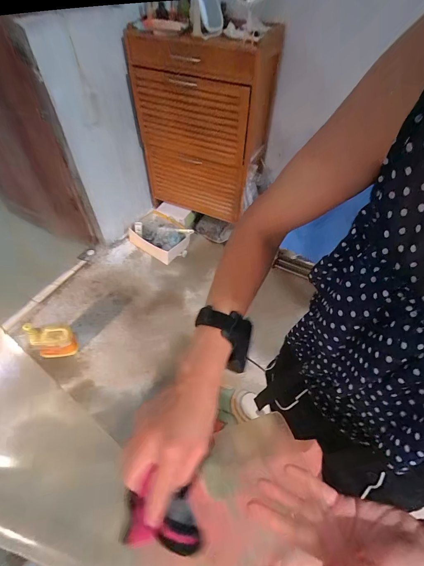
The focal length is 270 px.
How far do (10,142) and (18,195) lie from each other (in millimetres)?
283

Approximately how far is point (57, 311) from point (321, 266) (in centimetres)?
135.9

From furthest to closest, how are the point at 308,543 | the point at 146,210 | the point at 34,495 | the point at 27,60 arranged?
the point at 146,210 > the point at 34,495 > the point at 27,60 > the point at 308,543

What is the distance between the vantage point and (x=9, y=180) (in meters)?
1.20

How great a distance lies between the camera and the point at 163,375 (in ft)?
3.96

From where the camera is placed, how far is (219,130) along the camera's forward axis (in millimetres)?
1212

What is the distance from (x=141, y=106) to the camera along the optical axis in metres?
1.22

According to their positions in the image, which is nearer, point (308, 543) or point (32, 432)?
point (308, 543)

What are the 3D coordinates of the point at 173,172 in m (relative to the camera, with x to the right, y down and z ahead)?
(-0.226, -0.646, 1.569)

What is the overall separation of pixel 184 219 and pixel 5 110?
3.098ft

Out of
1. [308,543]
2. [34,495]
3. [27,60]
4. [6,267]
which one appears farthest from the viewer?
[6,267]

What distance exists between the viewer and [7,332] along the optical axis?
3.679 feet

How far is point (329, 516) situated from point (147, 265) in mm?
1365

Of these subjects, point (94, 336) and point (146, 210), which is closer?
point (94, 336)

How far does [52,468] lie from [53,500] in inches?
5.16

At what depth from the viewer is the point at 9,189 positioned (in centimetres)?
123.6

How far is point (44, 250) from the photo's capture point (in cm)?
139.4

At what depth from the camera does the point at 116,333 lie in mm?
1256

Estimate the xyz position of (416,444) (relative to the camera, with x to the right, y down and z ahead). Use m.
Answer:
(0.176, 0.139, 0.230)

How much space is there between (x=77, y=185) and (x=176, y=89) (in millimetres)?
667

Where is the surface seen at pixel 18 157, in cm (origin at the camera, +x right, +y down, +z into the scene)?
(-81.2, -52.7, 112.5)

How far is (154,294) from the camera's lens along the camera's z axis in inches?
56.43
